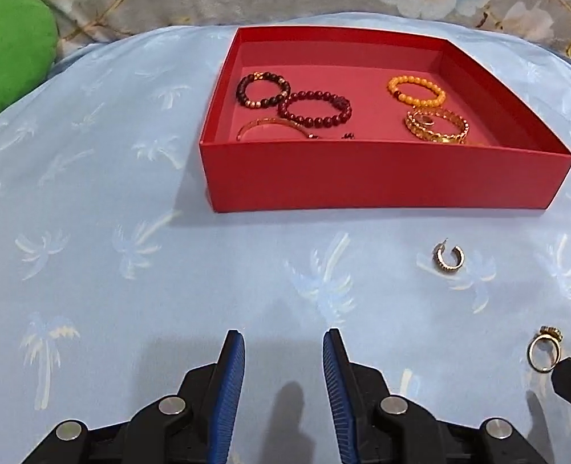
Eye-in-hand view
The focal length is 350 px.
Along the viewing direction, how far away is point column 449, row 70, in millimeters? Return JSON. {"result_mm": 335}
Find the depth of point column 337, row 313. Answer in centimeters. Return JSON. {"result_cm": 16.3}
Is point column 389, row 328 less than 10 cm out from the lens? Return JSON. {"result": false}
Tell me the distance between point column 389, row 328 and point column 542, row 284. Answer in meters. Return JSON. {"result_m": 0.108}
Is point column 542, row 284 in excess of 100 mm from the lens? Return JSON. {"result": true}
